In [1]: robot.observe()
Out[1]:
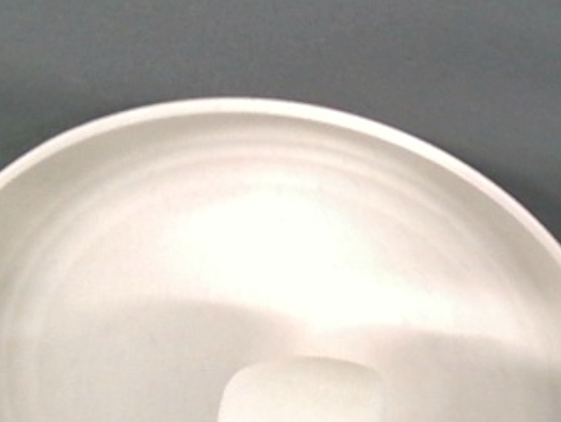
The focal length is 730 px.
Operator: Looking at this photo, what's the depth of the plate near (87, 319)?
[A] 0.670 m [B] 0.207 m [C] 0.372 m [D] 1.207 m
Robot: [B] 0.207 m
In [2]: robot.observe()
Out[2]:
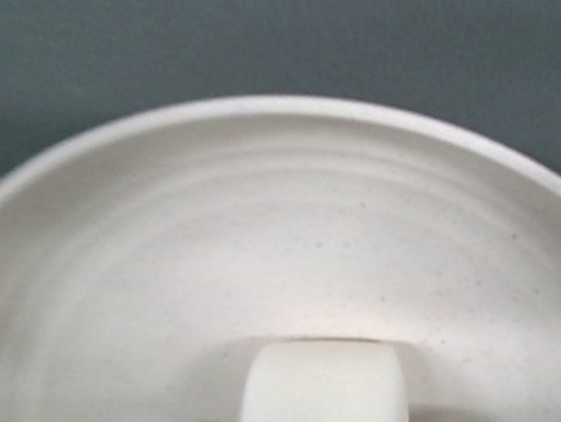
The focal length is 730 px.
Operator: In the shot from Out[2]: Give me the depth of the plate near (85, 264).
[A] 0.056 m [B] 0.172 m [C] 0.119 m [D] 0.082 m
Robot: [B] 0.172 m
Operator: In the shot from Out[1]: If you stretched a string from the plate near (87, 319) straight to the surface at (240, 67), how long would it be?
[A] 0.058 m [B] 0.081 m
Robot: [B] 0.081 m
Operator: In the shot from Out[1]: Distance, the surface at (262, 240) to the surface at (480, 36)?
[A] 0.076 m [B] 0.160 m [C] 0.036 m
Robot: [A] 0.076 m
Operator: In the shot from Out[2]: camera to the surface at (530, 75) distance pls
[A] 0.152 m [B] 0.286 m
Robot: [A] 0.152 m
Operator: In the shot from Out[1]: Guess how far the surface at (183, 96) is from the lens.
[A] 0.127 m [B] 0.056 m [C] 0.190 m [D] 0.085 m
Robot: [C] 0.190 m
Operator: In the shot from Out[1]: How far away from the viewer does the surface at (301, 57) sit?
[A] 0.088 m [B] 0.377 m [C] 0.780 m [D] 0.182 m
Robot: [D] 0.182 m
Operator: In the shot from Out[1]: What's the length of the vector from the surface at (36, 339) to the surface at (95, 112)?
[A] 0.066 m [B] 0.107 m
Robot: [A] 0.066 m
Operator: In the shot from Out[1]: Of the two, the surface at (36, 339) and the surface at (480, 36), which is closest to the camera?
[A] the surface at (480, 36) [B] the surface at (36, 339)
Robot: [A] the surface at (480, 36)
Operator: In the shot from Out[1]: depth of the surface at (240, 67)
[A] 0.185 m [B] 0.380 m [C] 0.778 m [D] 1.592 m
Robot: [A] 0.185 m
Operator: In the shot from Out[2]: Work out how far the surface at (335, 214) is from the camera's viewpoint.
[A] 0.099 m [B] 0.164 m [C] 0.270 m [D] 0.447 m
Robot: [B] 0.164 m
